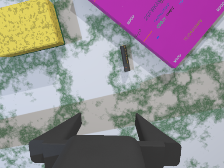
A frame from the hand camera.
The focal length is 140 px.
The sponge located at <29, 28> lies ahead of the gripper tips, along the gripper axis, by 2.2 in.
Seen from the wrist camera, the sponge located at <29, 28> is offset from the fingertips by 4.7 in to the left.
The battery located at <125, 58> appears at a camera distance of 9.0 in.
